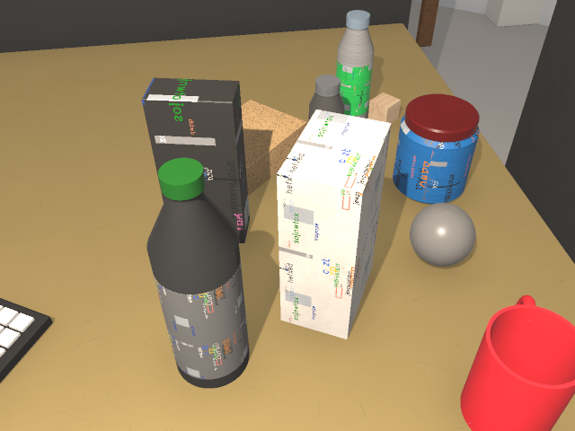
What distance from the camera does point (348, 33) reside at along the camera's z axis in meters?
0.726

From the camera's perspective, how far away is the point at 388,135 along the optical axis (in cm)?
47.4

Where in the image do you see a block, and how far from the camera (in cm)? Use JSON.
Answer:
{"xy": [384, 108], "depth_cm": 77.8}

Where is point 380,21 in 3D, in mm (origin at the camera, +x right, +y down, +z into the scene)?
(173, -363, 1044)

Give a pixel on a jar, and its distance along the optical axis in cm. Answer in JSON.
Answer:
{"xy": [436, 148], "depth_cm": 61.4}

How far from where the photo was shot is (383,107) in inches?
30.71

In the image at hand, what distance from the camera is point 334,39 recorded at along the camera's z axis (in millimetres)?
1004

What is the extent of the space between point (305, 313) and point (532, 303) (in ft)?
0.648

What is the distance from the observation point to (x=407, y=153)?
2.106ft

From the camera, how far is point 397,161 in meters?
0.670

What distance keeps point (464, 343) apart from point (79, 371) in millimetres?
357

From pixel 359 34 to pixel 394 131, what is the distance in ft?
0.477

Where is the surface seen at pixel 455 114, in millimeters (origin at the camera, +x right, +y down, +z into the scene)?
(187, -113, 627)

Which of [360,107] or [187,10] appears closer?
[360,107]

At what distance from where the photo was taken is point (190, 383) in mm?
499

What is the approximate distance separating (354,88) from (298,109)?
0.105 metres

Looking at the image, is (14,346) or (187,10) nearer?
(14,346)

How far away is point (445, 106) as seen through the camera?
2.098 ft

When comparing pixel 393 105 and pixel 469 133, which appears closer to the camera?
pixel 469 133
